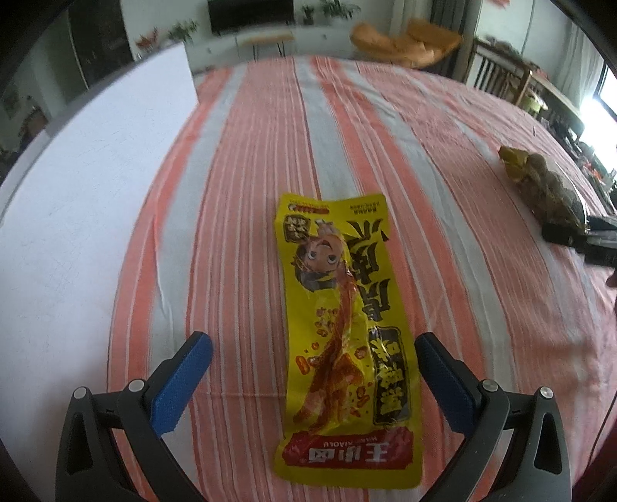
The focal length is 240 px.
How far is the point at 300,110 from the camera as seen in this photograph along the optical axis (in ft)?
0.753

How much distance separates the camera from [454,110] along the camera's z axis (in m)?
0.262

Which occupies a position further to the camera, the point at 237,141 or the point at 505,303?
the point at 237,141

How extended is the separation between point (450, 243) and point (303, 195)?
4.17 inches

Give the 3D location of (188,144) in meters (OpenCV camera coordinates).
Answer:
(-0.122, -0.110, 0.204)

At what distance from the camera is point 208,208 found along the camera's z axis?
157 mm

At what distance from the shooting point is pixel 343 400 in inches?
3.72

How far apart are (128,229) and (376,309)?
180 mm

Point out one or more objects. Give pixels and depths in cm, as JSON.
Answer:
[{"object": "orange-and-white striped tablecloth", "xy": [247, 193], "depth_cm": 16.3}]

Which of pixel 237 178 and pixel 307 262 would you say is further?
pixel 237 178

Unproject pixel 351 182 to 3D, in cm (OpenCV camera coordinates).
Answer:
(3.1, -5.0, 16.8)

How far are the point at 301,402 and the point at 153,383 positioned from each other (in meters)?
0.067

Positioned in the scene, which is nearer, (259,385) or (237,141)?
(259,385)

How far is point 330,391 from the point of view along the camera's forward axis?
3.84 inches

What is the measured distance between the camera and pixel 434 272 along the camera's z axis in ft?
0.429

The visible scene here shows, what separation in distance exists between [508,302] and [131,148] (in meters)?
0.300

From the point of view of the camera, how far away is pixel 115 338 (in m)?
0.108

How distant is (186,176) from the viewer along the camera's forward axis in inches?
7.01
